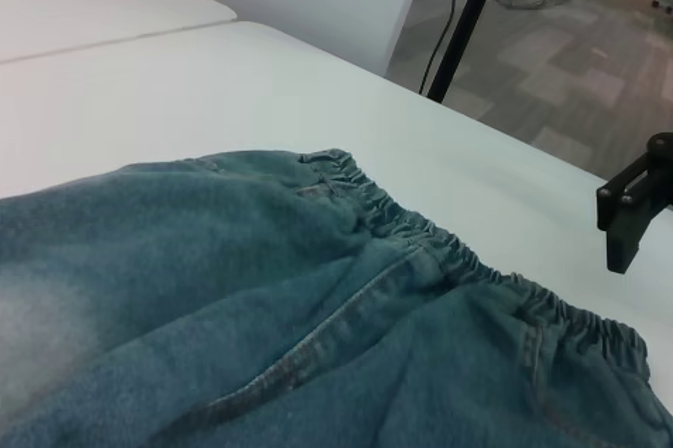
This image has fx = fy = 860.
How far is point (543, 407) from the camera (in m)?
0.382
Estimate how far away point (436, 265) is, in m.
0.451
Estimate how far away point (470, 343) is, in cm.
40.4
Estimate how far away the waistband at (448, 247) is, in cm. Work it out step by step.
Real span ~ 22.3 cm
Endpoints: (301, 156), (648, 370)
Apparent span = sqrt((648 - 301)**2 + (370 - 156)**2) = 408 px
Depth = focal length * real span / apparent span = 860 * 22.3 / 408 = 47.0 cm
